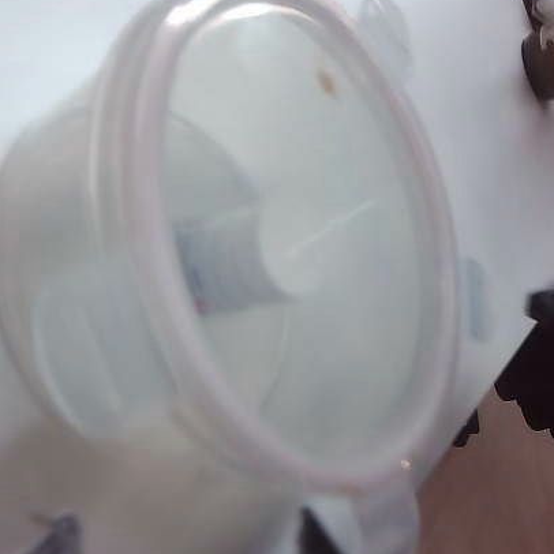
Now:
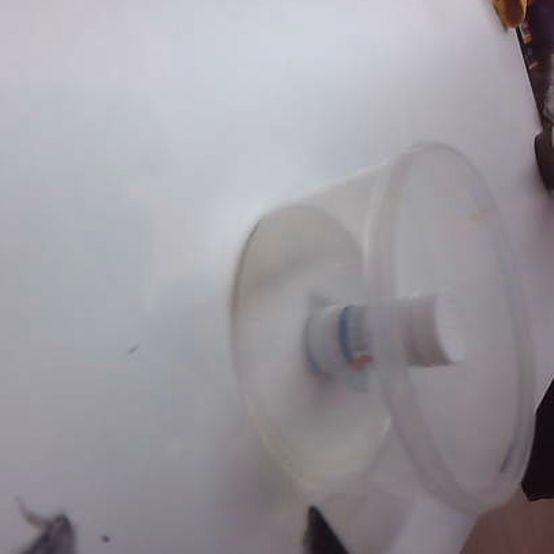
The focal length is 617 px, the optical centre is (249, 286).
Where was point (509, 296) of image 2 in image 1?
[414, 200]
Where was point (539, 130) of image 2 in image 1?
[527, 33]
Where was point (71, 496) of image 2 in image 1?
out of view
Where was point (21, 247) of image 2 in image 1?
out of view
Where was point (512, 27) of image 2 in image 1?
out of view
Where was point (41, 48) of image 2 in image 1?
out of view
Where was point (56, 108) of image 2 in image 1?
out of view
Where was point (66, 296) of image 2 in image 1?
out of view
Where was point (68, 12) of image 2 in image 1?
out of view
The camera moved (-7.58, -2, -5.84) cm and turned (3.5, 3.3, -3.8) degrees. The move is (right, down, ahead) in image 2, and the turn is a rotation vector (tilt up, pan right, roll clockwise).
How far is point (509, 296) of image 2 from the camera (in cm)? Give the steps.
Same point in image 1: (414, 200)
Lens distortion: small
Without the rotation = (414, 200) rotated by (-3.5, -3.3, 3.8) degrees = (380, 249)
Parallax in x = 380 - 509 = -129 px
Pixels from centre = 380 - 249 = 131 px
Depth = (focal length · move right - pixels from centre · move ahead) / parallax = (617 · (-7.58) - 131 · (-5.84)) / (-129) = (-4676.86 - (-765.04)) / (-129) = -3911.82 / (-129) = 30.3 cm
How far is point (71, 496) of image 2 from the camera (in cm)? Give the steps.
Same point in image 1: out of view, so can't triangulate
Depth by eye ≈ 18.8 cm
